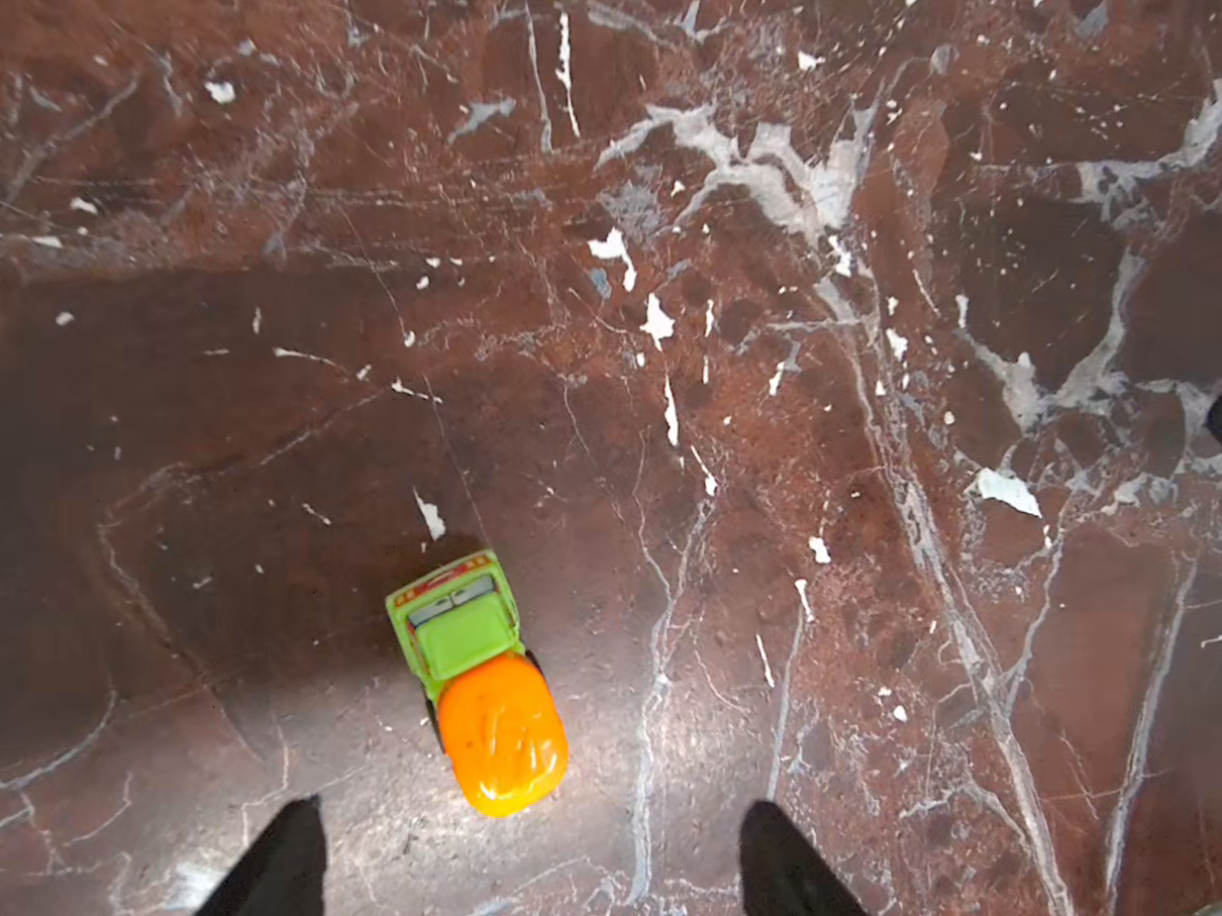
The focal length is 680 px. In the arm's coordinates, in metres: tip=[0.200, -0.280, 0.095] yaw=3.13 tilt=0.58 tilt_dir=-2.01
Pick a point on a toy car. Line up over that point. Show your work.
Toy car: pixel (481, 682)
Where the gripper would land: (469, 727)
Gap right in the picture ≈ 0.003 m
Gap up in the picture ≈ 0.009 m
Picture right, in the arm's axes = (cos(yaw), sin(yaw)) = (cos(3.13), sin(3.13)) = (-1.000, 0.012)
Picture up, in the arm's axes = (-sin(yaw), cos(yaw)) = (-0.012, -1.000)
Move = gap right × picture right + gap up × picture up = 0.003 × (-1.000, 0.012) + 0.009 × (-0.012, -1.000) = (-0.003, -0.009) m
New position = tip + move = (0.200, -0.280) + (-0.003, -0.009) = (0.197, -0.289) m
Length of the move = √((-0.003)² + (-0.009)²) = 0.009 m
Lined up already (within 0.02 m)? 0.009 < 0.02, so yes
